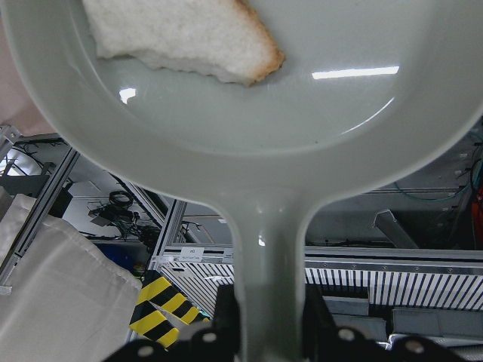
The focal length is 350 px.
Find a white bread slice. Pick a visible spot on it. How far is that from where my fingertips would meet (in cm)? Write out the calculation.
Where the fingertips would meet: at (268, 307), depth ≈ 16.0 cm
White bread slice: at (219, 38), depth ≈ 18.1 cm
Ahead = object depth - fingertip depth = 18.1 - 16.0 = 2.1 cm
Right of the fingertips ≈ -2.4 cm
Down from the fingertips ≈ -13.1 cm
Straight-line distance = √(ahead² + right² + down²) = √(2.1² + (-2.4)² + (-13.1)²) = 13.5 cm
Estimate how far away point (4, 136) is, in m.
0.654
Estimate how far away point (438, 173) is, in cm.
155.5
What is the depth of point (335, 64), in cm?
19.0
